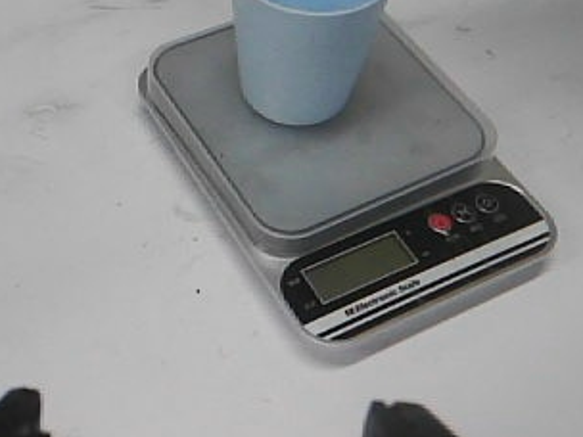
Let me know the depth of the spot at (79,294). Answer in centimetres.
45.0 cm.

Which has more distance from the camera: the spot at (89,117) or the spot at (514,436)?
The spot at (89,117).

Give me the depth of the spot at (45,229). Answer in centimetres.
47.2 cm.

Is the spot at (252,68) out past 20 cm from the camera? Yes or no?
Yes.

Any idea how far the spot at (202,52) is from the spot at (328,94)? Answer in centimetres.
8.6 cm.

